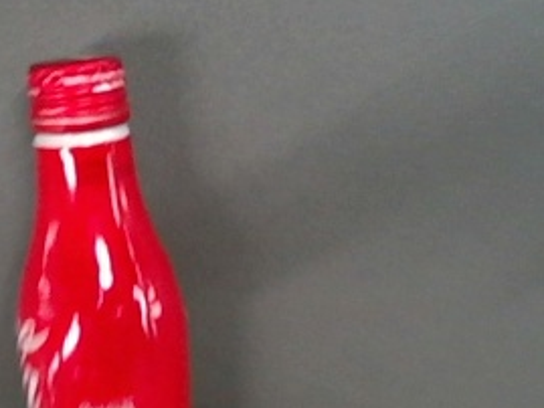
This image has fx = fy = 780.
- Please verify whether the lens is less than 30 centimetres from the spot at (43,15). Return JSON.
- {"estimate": true}
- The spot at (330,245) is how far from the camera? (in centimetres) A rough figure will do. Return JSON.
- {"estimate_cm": 26}
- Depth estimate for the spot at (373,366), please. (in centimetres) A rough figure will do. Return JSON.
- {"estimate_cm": 27}
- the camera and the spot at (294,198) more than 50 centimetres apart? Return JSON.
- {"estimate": false}
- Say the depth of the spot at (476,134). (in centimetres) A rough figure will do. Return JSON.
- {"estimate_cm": 26}
